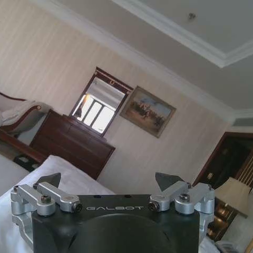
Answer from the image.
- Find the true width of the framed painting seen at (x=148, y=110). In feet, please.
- 2.7 feet
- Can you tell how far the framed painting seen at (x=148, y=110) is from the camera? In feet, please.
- 12.0 feet
